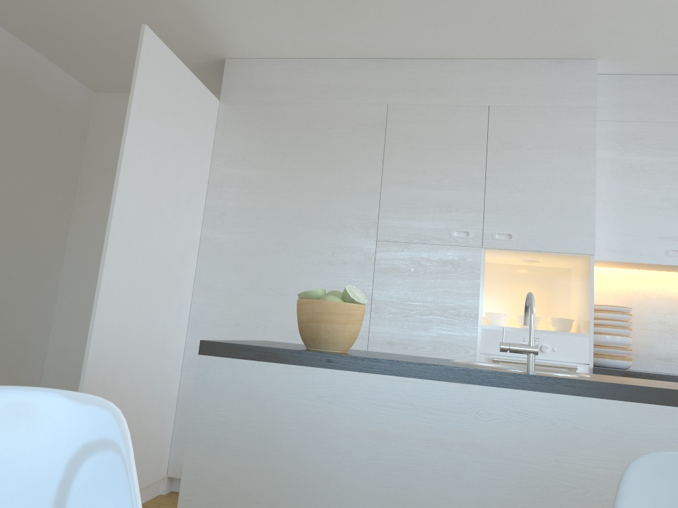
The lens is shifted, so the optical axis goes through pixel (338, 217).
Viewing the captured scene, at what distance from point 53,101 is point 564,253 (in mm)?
3618

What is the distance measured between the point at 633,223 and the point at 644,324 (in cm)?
69

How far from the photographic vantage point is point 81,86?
455 cm

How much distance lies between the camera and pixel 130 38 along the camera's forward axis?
3710mm

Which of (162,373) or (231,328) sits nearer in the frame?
(162,373)

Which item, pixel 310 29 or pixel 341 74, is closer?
pixel 310 29

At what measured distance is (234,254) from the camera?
3574mm

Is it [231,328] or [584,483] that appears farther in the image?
[231,328]

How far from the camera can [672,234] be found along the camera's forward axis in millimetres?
3328

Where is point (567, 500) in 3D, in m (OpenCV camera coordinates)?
(0.54, 0.67, 1.38)

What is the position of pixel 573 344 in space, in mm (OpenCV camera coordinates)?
(1256, 682, 3137)

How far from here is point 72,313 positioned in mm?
4357

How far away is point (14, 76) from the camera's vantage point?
12.7ft

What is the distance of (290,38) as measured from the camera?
11.6ft

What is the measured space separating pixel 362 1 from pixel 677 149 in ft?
6.63

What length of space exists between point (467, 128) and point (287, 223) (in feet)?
4.00

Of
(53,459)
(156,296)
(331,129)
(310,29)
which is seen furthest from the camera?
(331,129)

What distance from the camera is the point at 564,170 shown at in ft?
10.9

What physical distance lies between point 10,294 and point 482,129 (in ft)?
10.7

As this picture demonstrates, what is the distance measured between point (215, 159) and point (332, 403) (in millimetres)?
2481

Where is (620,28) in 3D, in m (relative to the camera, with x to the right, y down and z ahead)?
(1.48, -0.99, 3.08)

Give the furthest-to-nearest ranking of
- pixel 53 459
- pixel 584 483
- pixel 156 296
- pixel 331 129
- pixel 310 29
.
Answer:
1. pixel 331 129
2. pixel 310 29
3. pixel 156 296
4. pixel 584 483
5. pixel 53 459

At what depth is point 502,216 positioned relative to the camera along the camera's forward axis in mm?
3324
